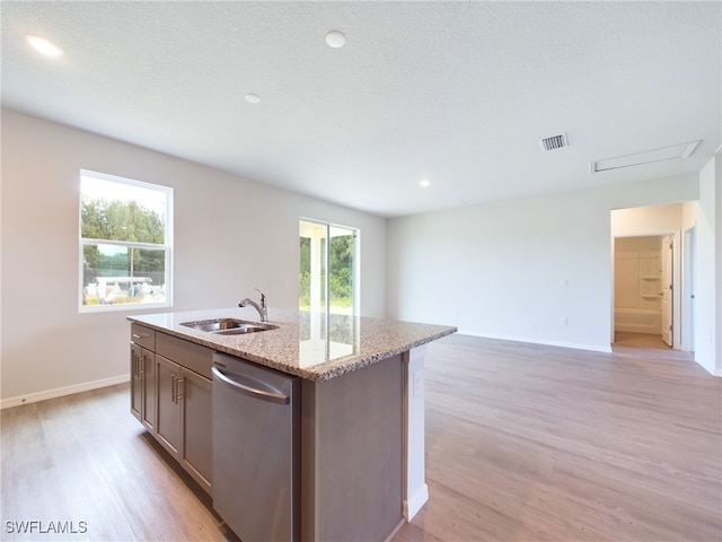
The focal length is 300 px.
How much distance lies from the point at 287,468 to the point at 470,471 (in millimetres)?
1393

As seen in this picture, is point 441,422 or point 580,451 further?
point 441,422

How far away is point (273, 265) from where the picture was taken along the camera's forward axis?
5.05 m

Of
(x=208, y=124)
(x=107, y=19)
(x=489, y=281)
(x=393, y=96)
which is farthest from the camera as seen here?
(x=489, y=281)

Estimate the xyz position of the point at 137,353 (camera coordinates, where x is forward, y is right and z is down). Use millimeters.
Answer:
(2320, -1724, 638)

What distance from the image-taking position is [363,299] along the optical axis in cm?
714

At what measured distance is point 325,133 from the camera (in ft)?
10.4

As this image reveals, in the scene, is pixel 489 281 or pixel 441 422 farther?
pixel 489 281

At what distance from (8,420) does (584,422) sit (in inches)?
191

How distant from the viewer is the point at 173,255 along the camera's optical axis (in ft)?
12.5

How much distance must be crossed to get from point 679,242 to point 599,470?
17.6 ft

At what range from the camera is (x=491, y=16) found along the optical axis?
1.73 metres

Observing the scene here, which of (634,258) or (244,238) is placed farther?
(634,258)

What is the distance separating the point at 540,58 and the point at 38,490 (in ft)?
13.4

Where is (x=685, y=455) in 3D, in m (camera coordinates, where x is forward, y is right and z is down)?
(2.09, 2.25, 1.28)

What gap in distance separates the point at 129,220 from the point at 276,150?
1928 millimetres

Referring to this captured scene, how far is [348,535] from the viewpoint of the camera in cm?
122

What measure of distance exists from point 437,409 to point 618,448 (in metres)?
1.33

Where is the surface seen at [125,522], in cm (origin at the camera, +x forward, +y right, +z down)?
(151, -118, 126)

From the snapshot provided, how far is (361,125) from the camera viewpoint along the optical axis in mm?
3002

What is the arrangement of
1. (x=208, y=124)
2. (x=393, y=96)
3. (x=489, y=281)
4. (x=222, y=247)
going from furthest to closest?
(x=489, y=281) → (x=222, y=247) → (x=208, y=124) → (x=393, y=96)

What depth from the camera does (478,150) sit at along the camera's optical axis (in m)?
3.58

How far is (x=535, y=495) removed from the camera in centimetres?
173
